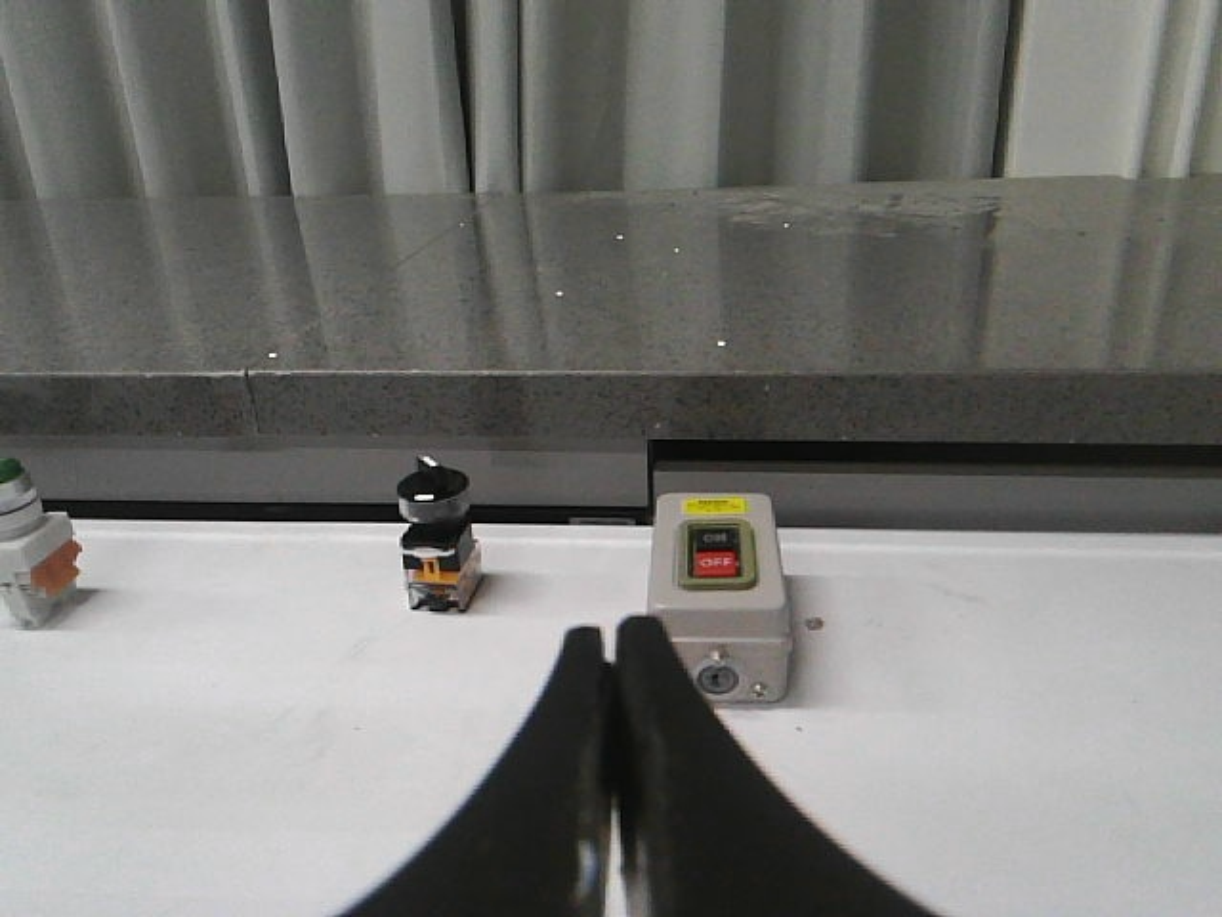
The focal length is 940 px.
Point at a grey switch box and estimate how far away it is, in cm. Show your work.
Position in the image: (718, 597)
Endpoints: (650, 597), (787, 597)
Size in the image = 787 − 650 = 137 px
True size ≈ 5.6 cm
Depth = focal length × true size ÷ size in the image = 940 × 5.6 ÷ 137 = 38.4 cm
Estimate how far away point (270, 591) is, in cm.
49.1
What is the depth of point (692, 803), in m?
0.074
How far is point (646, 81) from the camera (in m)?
1.046
